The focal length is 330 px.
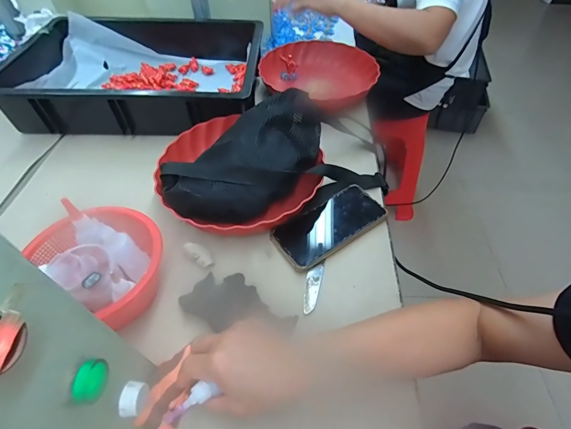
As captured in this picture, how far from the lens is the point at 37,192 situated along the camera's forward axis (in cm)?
54.0

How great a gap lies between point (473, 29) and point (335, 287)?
0.793 meters

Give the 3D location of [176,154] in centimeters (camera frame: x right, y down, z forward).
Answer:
(-17.0, -9.6, 54.0)

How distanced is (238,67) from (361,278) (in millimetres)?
550

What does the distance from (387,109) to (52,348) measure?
995 mm

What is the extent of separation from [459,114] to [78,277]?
66.03 inches

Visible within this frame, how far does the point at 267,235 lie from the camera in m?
0.463

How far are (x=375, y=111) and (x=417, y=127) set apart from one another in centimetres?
15.5

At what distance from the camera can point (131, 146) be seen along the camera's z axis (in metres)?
0.614

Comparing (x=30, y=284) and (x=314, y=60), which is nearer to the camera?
(x=30, y=284)

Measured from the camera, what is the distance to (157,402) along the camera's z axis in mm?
328

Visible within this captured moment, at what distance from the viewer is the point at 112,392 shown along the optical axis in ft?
0.897

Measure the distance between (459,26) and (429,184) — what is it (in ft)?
2.417

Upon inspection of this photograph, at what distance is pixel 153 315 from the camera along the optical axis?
1.317 ft

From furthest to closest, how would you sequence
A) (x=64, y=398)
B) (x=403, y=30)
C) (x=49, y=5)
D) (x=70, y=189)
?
(x=49, y=5) > (x=403, y=30) > (x=70, y=189) > (x=64, y=398)

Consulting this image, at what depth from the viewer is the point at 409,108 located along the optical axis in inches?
38.57

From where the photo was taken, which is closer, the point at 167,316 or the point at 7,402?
the point at 7,402

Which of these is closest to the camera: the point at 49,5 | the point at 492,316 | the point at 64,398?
the point at 64,398

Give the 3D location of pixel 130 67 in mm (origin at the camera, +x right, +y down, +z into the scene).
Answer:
(-340, -326, 760)

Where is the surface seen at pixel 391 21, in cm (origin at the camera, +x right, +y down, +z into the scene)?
(21.8, -39.5, 67.1)

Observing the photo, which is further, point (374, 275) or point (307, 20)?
point (307, 20)

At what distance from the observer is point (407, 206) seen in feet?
4.207

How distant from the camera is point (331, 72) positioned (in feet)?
2.391
